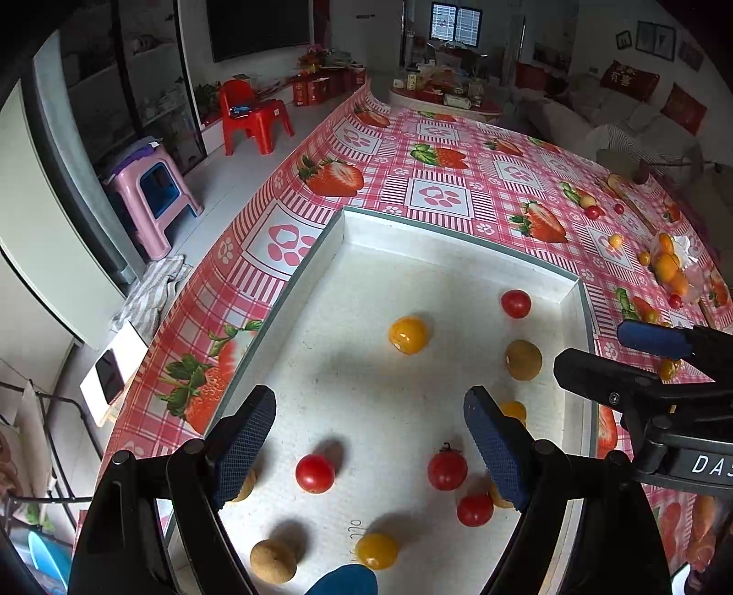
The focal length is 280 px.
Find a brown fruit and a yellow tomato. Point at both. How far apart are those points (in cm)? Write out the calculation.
Brown fruit: at (524, 359), depth ~ 15.5 cm
Yellow tomato: at (407, 335), depth ~ 16.9 cm
Offset in the image plane ~ 7.5 cm
Depth offset = 16.9 - 15.5 = 1.4 cm
Distance = sqrt(offset in the image plane**2 + depth offset**2) = sqrt(7.5**2 + 1.4**2) = 7.6 cm
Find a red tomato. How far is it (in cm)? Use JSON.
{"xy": [516, 304], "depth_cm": 18.8}
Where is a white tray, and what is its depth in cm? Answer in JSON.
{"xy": [457, 238], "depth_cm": 20.5}
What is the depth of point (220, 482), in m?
0.06
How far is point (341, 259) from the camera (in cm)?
22.7
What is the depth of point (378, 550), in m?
0.10
